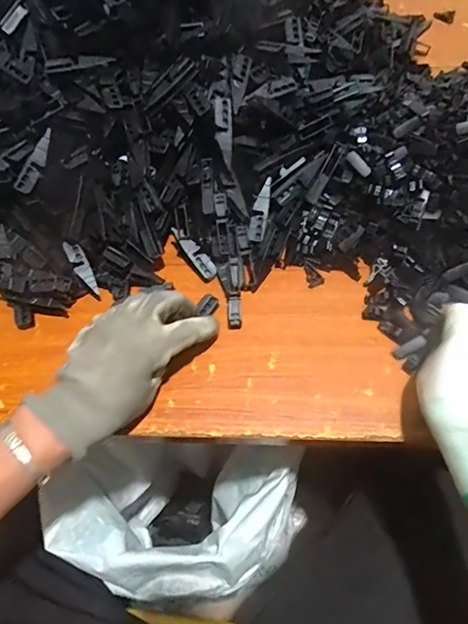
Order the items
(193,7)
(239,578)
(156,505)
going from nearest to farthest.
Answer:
(193,7) < (239,578) < (156,505)

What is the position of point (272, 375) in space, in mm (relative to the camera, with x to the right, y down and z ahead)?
(36, 59, 422)

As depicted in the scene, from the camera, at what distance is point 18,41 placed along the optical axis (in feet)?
1.43

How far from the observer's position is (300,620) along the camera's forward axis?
1.477ft

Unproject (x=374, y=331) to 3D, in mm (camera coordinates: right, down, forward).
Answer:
(137, 19, 438)

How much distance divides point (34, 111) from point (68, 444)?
1.007 ft

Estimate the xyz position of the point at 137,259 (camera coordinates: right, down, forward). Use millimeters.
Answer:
(-100, -54, 461)

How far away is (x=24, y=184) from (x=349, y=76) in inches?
14.68

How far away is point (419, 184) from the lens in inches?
16.97

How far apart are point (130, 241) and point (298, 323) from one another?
0.19m

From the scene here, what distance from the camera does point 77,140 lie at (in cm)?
45.5

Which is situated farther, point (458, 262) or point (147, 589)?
point (147, 589)

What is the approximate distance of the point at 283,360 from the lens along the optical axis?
42.8 centimetres

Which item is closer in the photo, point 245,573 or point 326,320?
point 326,320

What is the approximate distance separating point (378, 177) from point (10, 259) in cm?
38.4

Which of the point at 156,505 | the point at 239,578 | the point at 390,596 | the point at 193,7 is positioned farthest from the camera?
the point at 156,505

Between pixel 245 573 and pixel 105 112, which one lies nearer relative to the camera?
pixel 105 112

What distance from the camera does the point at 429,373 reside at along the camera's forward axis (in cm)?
35.2

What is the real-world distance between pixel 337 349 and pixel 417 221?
0.468ft

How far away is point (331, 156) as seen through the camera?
1.531 ft

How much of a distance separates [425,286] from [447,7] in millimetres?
511

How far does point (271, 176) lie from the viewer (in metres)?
0.47

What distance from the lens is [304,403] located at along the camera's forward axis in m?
0.41
